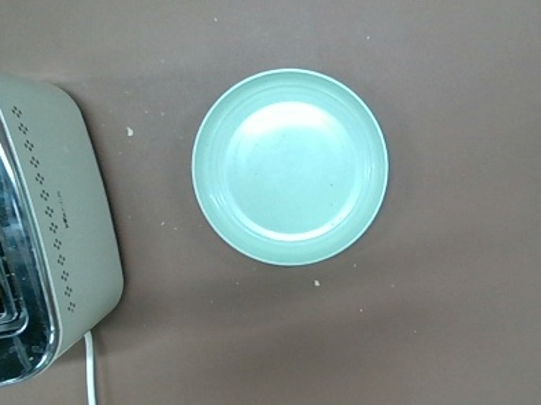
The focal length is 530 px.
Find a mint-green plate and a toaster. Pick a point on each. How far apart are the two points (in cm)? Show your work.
Mint-green plate: pixel (289, 148), depth ≈ 55.4 cm
Toaster: pixel (14, 131), depth ≈ 39.5 cm
Gap in the image plane ≈ 20.0 cm
Depth gap = 55.4 − 39.5 = 15.9 cm
Straight-line distance = √(gap in the image plane² + depth gap²) = √(20.0² + 15.9²) = 25.6 cm
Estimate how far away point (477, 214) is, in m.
0.577
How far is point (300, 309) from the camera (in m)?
0.590
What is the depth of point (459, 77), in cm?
55.2
